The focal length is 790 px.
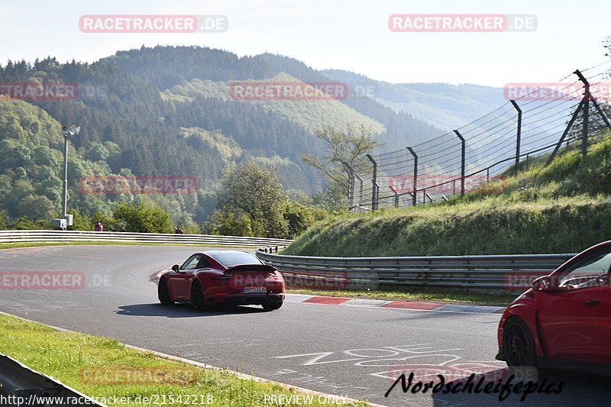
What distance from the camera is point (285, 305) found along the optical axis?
709 inches

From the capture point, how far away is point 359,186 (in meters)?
33.0

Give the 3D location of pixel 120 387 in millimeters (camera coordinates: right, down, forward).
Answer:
(-1652, 1642, 7016)

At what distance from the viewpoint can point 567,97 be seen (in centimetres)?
2319

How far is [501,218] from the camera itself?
22.4m

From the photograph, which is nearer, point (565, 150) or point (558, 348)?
point (558, 348)

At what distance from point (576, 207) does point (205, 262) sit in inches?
396

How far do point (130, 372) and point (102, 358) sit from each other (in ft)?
3.54

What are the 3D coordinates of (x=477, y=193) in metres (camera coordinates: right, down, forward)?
(6.04, -0.35, 27.59)

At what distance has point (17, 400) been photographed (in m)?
5.21

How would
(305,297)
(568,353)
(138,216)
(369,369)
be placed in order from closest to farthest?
(568,353) → (369,369) → (305,297) → (138,216)

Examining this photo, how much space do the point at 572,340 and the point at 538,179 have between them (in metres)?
19.3

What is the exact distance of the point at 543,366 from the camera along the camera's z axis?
741cm

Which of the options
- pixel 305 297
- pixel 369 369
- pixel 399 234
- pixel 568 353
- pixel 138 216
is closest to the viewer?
pixel 568 353

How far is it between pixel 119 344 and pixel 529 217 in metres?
13.9

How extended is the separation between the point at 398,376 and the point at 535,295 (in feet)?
5.24

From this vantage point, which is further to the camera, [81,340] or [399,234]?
[399,234]

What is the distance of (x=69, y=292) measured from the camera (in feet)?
70.6

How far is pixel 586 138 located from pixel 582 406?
1947cm

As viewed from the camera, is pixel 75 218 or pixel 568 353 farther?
pixel 75 218

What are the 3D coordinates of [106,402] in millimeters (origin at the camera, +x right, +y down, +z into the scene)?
(-1585, 1582, 6266)

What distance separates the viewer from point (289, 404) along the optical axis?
20.6 ft

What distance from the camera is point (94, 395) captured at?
21.8ft
